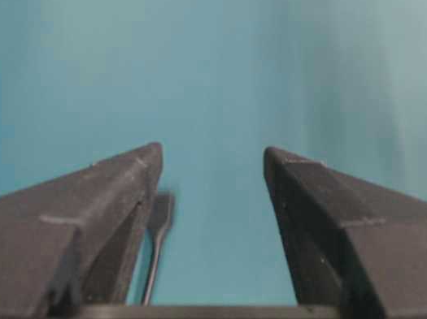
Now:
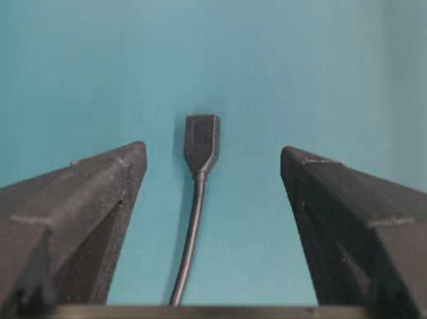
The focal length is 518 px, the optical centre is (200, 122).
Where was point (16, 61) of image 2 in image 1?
[11, 148]
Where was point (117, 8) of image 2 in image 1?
[97, 108]
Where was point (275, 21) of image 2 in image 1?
[222, 122]
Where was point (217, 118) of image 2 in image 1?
[174, 198]
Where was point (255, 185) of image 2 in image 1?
[204, 253]
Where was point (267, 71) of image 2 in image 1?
[215, 161]
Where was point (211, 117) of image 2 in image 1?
[169, 196]
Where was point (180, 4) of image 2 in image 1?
[147, 107]
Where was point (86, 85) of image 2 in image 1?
[68, 169]
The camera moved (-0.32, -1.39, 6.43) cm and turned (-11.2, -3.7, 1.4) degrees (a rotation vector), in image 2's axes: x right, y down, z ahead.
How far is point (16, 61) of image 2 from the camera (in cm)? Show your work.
Same point in image 1: (11, 148)
Lens distortion: small
Without the rotation = (11, 148) rotated by (11.2, 3.7, -1.4) degrees = (46, 51)
Shift in x = 46 - 16 = 30 px
Pixels from centre = 46 - 200 = -154 px
Depth = (focal length * move right - pixels from centre * move ahead) / shift = (518 * (-0.32) - (-154) * 6.43) / 30 = (-165.76 - (-990.22)) / 30 = 824.46 / 30 = 27.5 cm
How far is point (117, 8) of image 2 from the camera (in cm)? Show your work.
Same point in image 1: (97, 108)
Lens distortion: small
Without the rotation = (97, 108) rotated by (11.2, 3.7, -1.4) degrees = (128, 8)
Shift in x = 128 - 117 = 11 px
Pixels from centre = 128 - 200 = -72 px
Depth = (focal length * move right - pixels from centre * move ahead) / shift = (518 * (-0.32) - (-72) * 6.43) / 11 = (-165.76 - (-462.96)) / 11 = 297.2 / 11 = 27.0 cm
